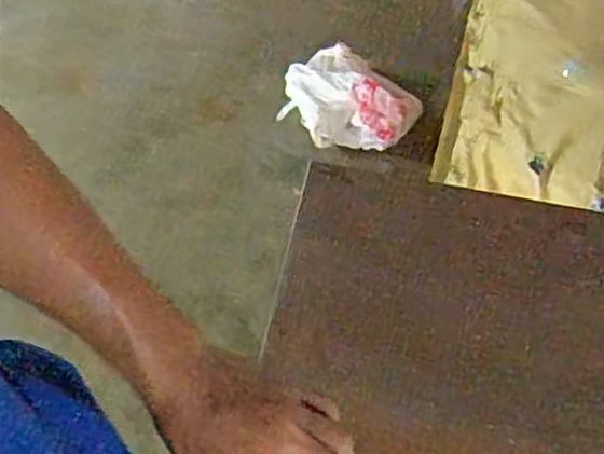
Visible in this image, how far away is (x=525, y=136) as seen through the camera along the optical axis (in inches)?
44.22

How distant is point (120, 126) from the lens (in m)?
1.72

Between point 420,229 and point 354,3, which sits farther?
point 354,3

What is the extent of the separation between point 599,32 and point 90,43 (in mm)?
1164

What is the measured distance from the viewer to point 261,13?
2003mm

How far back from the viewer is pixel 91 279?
17.73 inches

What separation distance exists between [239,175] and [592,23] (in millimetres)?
731

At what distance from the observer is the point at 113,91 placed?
5.852 feet

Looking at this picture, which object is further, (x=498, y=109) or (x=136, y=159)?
(x=136, y=159)

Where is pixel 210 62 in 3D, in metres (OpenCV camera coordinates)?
(-0.229, -0.414, 1.840)

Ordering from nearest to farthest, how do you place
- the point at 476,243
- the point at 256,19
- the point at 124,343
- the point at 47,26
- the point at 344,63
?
the point at 124,343, the point at 476,243, the point at 344,63, the point at 47,26, the point at 256,19

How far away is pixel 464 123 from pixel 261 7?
3.142 ft

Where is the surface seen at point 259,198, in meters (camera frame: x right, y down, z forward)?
(-0.086, -0.058, 1.503)

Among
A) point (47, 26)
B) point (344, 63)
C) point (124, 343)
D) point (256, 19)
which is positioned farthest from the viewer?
point (256, 19)

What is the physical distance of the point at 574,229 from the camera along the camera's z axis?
2.105 ft

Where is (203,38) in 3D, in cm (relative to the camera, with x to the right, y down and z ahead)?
(-24.8, -47.3, 183.7)

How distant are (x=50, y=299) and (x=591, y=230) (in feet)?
1.43

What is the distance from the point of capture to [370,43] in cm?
194.0

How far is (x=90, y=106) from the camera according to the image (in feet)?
5.79

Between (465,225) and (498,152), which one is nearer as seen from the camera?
(465,225)

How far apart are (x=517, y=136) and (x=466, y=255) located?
1.674ft

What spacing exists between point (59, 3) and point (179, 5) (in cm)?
28.9

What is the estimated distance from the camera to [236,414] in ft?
1.57
